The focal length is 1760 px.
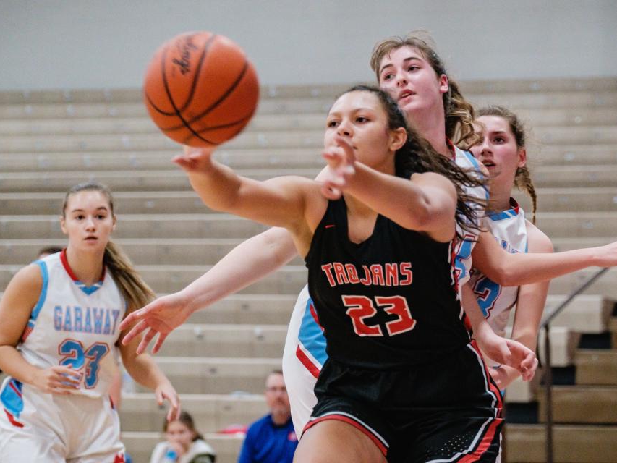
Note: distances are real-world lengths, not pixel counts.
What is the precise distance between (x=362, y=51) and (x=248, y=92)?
21.4m

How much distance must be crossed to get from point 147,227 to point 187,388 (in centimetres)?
462

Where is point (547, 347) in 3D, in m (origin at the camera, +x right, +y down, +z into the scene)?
(1.53, 0.74, 11.28)

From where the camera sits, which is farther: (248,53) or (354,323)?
(248,53)

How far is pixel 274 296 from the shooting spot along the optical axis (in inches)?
680

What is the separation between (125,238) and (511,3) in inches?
310

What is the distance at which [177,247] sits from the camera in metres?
18.8

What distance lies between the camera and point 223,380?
15419 mm

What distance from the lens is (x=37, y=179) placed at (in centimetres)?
2218

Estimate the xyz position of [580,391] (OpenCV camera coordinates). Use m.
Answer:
(2.05, 1.21, 13.28)

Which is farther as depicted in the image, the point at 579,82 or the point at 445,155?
the point at 579,82

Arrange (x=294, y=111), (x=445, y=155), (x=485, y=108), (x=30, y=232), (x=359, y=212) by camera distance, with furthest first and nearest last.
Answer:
1. (x=294, y=111)
2. (x=30, y=232)
3. (x=485, y=108)
4. (x=445, y=155)
5. (x=359, y=212)

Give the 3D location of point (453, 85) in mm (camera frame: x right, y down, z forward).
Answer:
(569, -574, 6898)

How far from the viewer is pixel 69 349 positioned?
7752 mm

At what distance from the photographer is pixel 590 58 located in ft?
80.2

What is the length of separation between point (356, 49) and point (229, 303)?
9.25 meters

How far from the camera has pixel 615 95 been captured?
23091 mm

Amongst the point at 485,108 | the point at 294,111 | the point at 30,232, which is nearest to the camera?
the point at 485,108

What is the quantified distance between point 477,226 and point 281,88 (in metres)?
20.0

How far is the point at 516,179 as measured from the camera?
7625 millimetres

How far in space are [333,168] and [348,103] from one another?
941mm

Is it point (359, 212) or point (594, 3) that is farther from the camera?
point (594, 3)

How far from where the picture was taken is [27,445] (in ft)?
24.0
